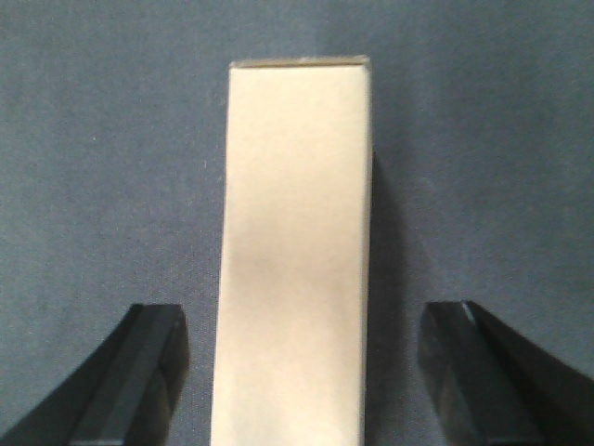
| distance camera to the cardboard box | 14.9 cm |
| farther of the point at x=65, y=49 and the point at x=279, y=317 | the point at x=65, y=49 |
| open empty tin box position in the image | no open empty tin box in view |
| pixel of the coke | not found |
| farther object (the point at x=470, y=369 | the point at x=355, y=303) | the point at x=355, y=303 |
